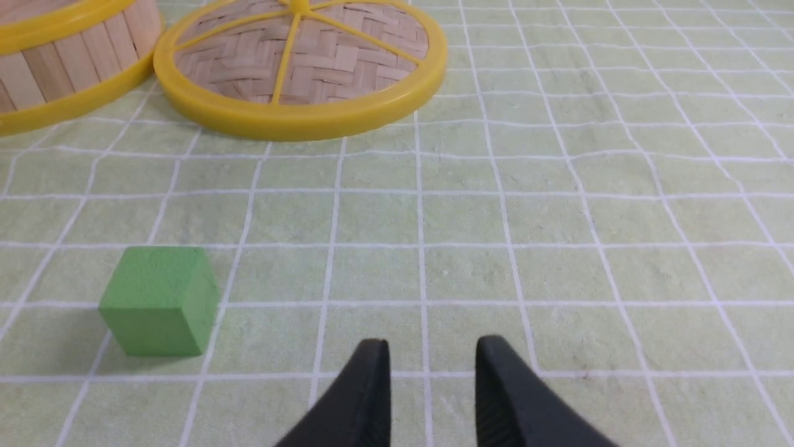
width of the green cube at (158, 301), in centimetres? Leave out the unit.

5.1

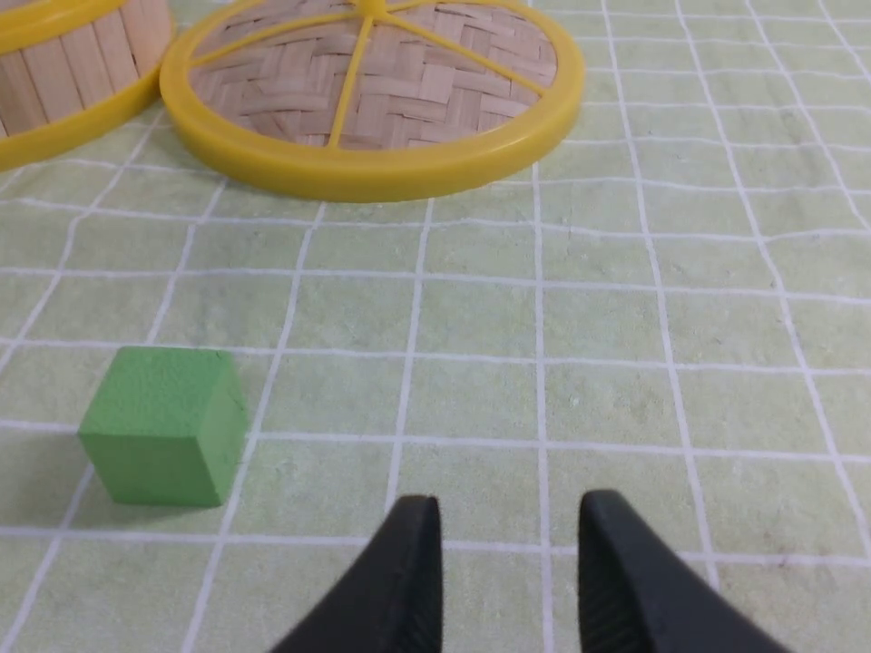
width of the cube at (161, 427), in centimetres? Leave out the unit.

5.1

